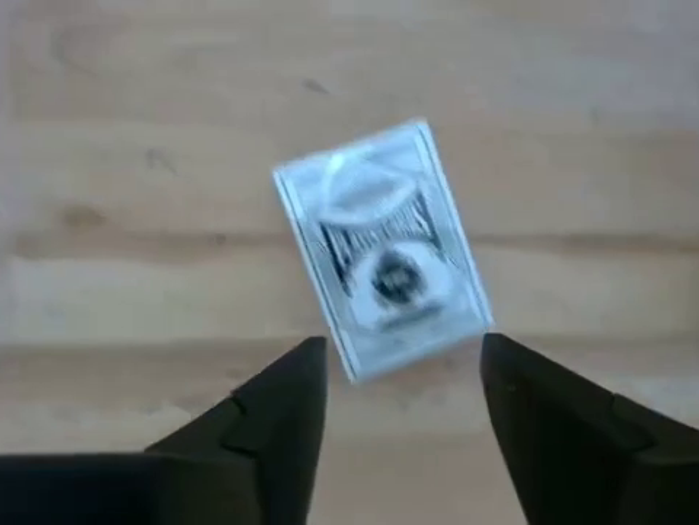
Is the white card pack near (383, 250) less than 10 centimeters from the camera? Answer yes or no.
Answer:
No
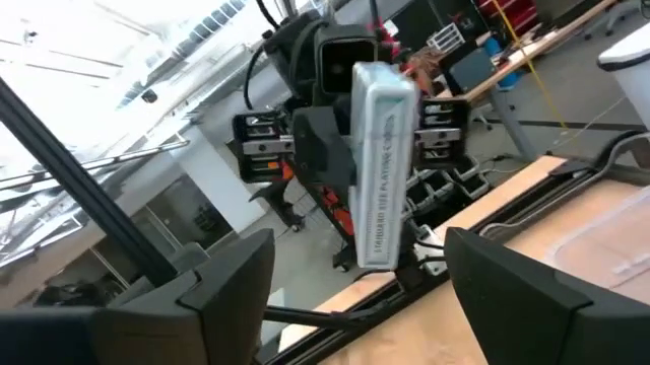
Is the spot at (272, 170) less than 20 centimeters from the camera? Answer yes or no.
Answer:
No
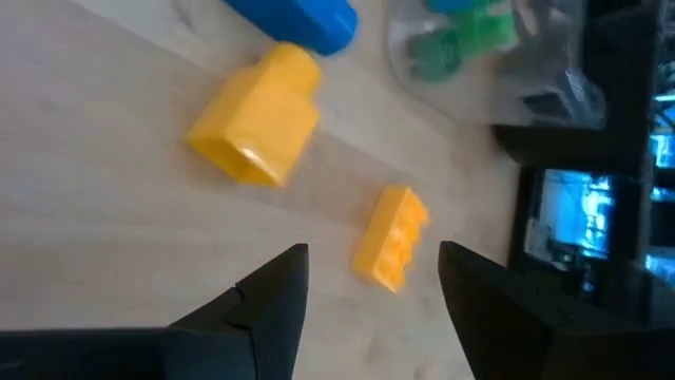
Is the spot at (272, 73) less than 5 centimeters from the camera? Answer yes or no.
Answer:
No
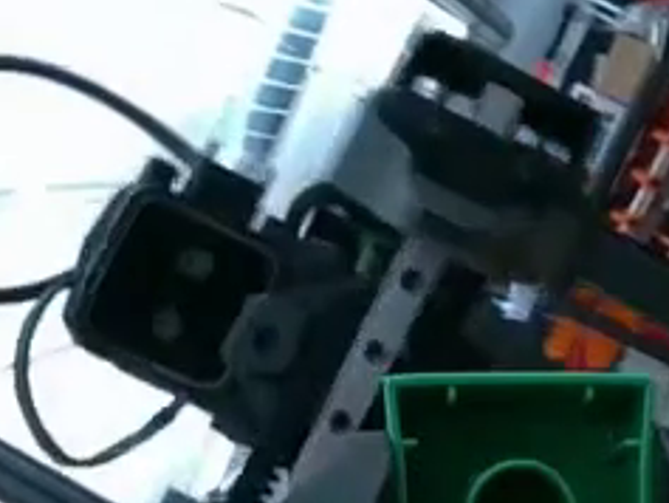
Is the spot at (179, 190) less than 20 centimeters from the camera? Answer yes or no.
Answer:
No
